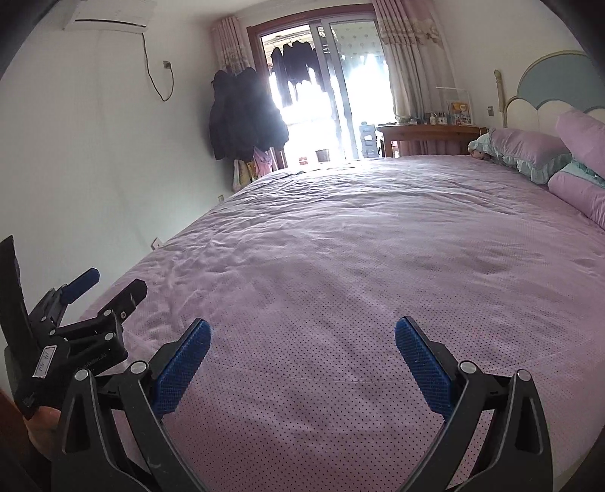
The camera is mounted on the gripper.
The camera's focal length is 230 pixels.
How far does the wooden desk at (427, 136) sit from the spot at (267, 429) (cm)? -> About 227.7 cm
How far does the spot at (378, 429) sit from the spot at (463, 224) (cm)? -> About 45.6 cm
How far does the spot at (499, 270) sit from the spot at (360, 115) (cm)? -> About 250.2 cm
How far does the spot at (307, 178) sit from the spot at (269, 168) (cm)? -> About 138.7 cm
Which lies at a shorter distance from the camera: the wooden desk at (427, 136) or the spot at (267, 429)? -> The spot at (267, 429)
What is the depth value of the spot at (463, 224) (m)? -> About 0.422 m
